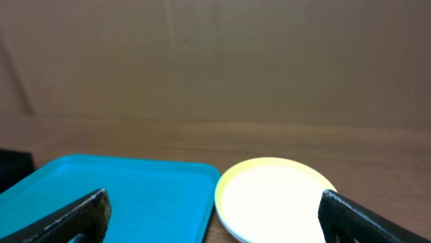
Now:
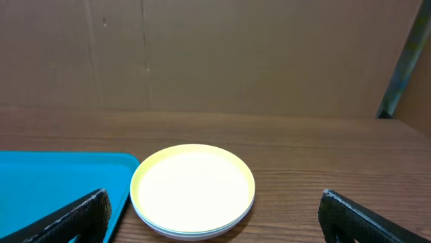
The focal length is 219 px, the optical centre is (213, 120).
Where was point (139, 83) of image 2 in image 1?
[213, 95]
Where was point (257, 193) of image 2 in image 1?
hidden
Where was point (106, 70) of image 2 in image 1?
[185, 85]
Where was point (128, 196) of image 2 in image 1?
[213, 206]
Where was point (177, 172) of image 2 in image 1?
[256, 185]
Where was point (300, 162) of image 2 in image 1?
[396, 182]
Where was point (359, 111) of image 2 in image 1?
out of view
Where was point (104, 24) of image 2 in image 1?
[184, 45]
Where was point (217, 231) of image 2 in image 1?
out of view
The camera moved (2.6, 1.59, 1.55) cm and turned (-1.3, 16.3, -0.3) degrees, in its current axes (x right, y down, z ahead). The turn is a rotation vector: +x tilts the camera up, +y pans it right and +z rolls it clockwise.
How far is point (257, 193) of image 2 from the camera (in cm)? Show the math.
Same point in image 1: hidden, so can't triangulate
Depth ≈ 35.0 cm
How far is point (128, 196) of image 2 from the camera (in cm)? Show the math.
Same point in image 1: (213, 206)
Lens distortion: small
Without the rotation = (213, 206) rotated by (1.3, -16.3, 0.3) degrees = (149, 204)
Parallax in x = 149 - 128 = 21 px
Pixels from centre = 149 - 213 = -64 px
Depth = (focal length · move right - pixels from centre · move ahead) / parallax = (219 · 2.6 - (-64) · 1.55) / 21 = (569.4 - (-99.2)) / 21 = 668.6 / 21 = 31.8 cm
